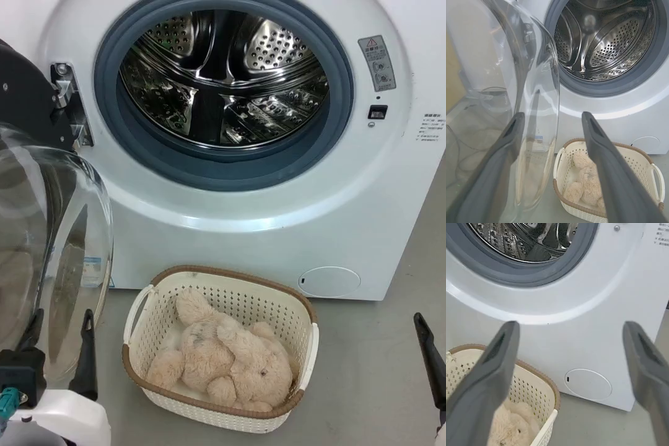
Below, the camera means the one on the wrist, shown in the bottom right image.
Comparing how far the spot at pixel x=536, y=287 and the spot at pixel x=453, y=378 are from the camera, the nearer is the spot at pixel x=536, y=287.
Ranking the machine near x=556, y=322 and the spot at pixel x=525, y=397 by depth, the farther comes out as the spot at pixel x=525, y=397.
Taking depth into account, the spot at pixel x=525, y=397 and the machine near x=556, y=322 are 21.8cm apart.
